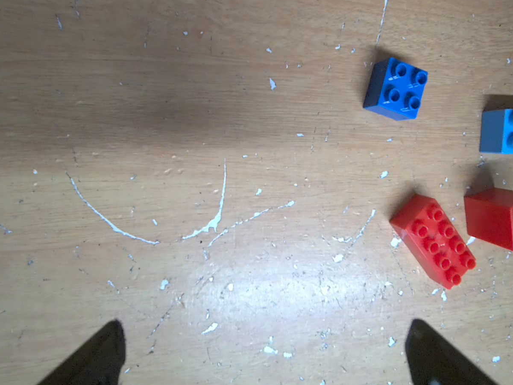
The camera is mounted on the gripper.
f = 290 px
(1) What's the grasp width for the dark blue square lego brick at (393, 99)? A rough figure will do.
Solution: ~4 cm
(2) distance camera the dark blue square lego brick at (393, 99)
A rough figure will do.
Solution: ~20 cm
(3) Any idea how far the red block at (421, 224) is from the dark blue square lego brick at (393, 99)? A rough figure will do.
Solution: ~9 cm
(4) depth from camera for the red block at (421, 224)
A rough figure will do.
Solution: ~21 cm
